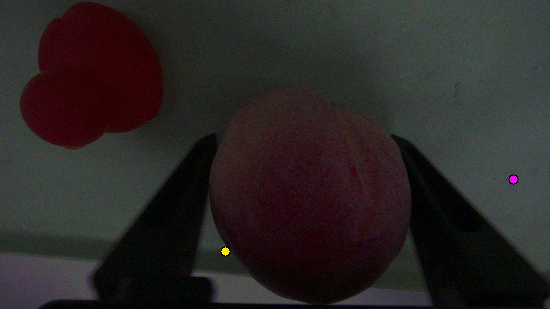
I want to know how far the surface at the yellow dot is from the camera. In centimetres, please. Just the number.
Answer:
17.0
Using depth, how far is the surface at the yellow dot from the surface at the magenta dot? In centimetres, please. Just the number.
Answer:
15.9
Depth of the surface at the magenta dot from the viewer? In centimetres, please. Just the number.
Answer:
13.7
